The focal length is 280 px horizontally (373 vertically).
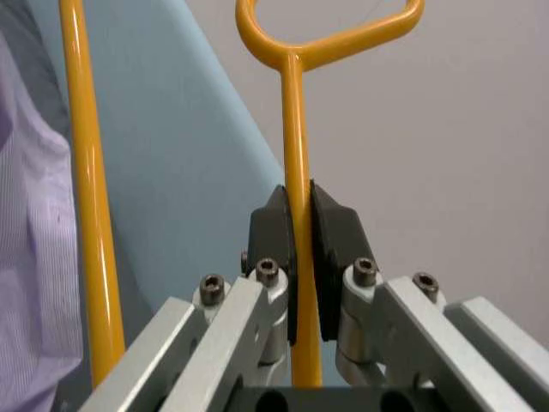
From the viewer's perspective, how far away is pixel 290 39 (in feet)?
2.427

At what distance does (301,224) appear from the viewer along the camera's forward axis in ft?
0.414

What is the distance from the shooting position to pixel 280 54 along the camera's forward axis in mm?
155

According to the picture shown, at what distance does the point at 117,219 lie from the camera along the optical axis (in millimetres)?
696
